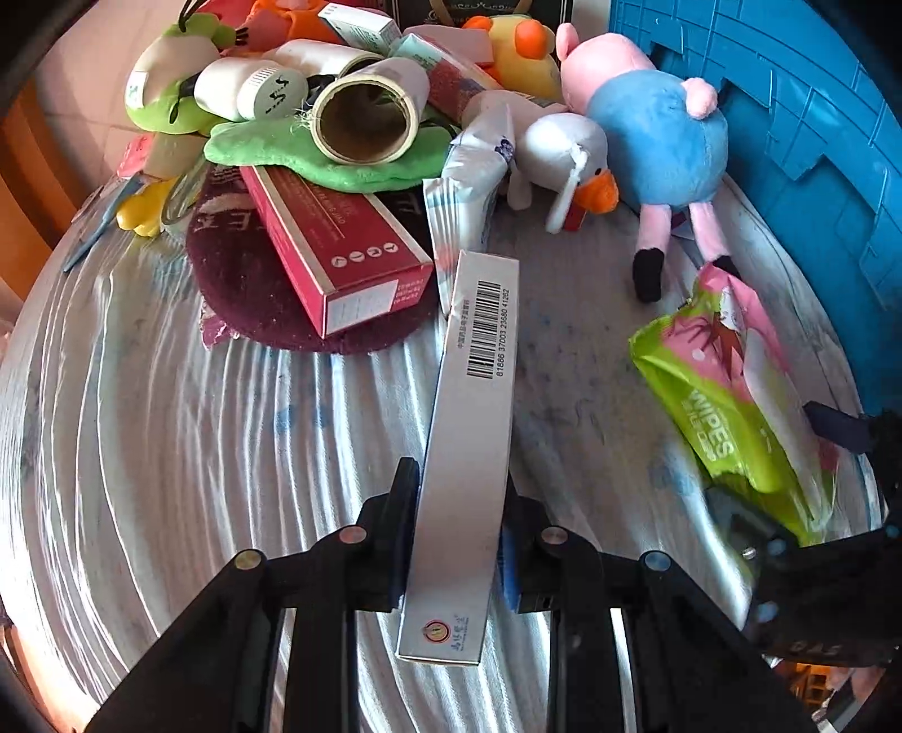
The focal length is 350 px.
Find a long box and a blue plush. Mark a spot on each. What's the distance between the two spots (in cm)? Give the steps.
Long box: at (465, 477), depth ≈ 9.3 cm
Blue plush: at (665, 156), depth ≈ 11.6 cm
Offset across the image ≈ 16.7 cm
Depth offset = 11.6 - 9.3 = 2.3 cm
Distance = √(offset across the image² + depth offset²) = √(16.7² + 2.3²) = 16.9 cm
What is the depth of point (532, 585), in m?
0.067
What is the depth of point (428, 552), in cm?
8.3
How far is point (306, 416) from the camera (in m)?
0.139
